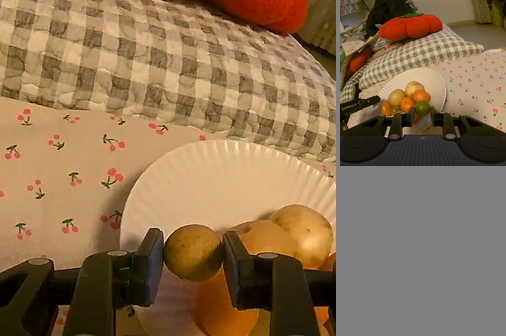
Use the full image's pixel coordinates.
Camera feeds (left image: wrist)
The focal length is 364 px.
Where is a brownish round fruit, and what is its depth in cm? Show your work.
Position in the image: (193, 251)
Opposite edges: (193, 224), (193, 281)
Apparent span = 281 - 224 = 57 px
Actual span ~ 2.3 cm
Depth = focal length * actual span / apparent span = 364 * 2.3 / 57 = 14.7 cm
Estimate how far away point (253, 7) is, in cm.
40.2
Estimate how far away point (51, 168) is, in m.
0.234
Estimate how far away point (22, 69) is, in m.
0.258
